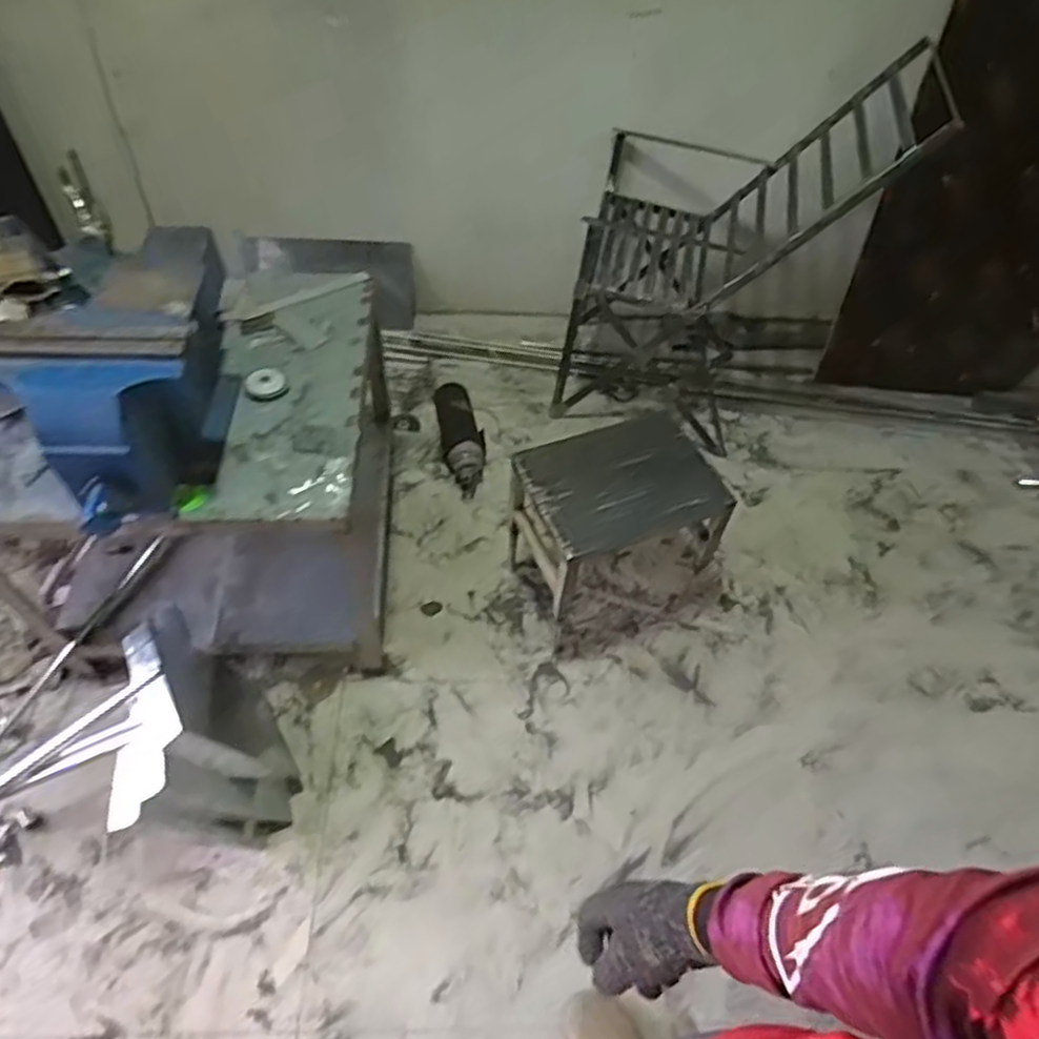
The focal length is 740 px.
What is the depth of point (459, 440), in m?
1.897
